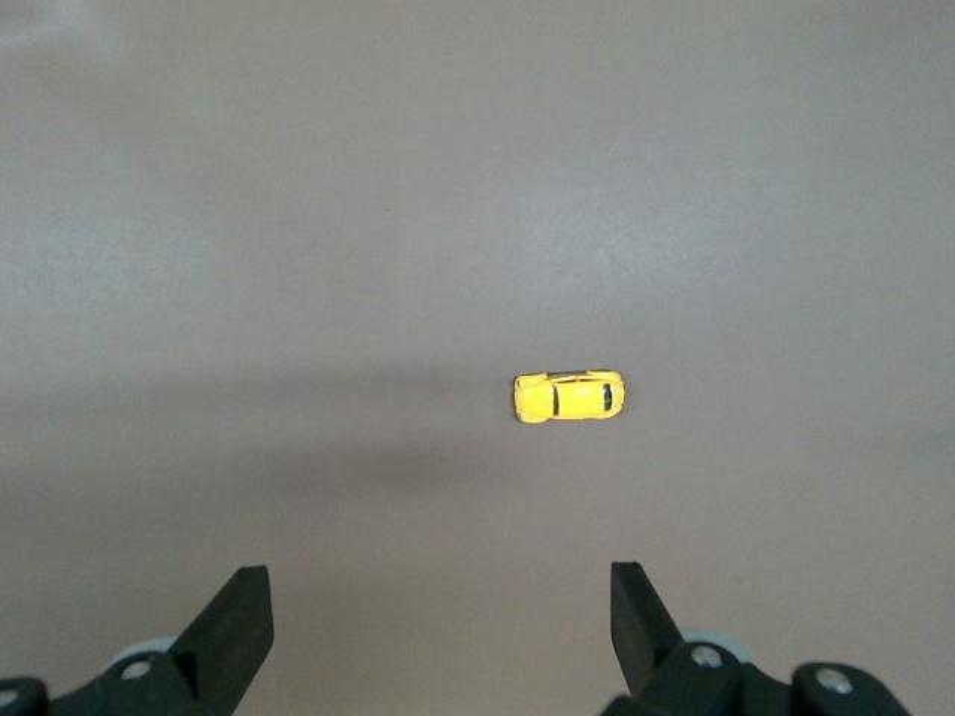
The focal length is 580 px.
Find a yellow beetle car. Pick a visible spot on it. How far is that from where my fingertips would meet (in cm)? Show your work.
Where the fingertips would meet: at (443, 570), depth ≈ 16.4 cm
Yellow beetle car: at (575, 394), depth ≈ 55.3 cm
Ahead = object depth − fingertip depth = 55.3 − 16.4 = 38.9 cm
Right of the fingertips ≈ 10.1 cm
Down from the fingertips ≈ -2.7 cm
Straight-line distance = √(ahead² + right² + down²) = √(38.9² + 10.1² + (-2.7)²) = 40.3 cm
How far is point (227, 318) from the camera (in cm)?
58.7
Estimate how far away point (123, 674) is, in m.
0.101
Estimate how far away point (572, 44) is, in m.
0.547
